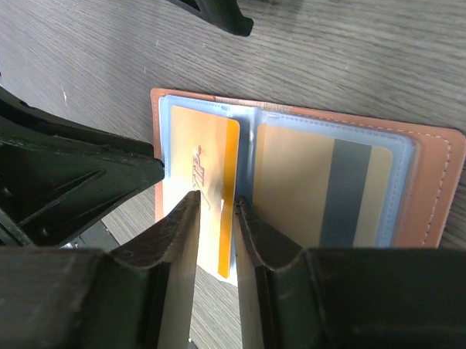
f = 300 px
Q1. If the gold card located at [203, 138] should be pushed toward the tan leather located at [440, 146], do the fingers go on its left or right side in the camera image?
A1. Left

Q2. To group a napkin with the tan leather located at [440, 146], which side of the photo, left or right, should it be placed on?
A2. Right

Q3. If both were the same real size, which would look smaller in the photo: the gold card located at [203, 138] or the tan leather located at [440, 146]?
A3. The gold card

